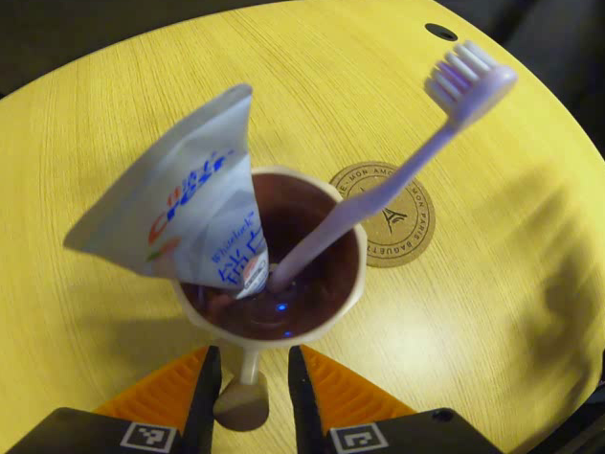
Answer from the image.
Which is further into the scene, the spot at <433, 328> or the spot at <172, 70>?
spot at <172, 70>
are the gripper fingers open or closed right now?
Open, at least partly
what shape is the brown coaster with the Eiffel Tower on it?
It's a flat round disc.
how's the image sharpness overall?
A bit soft, some blur
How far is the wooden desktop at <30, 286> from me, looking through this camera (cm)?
16.5
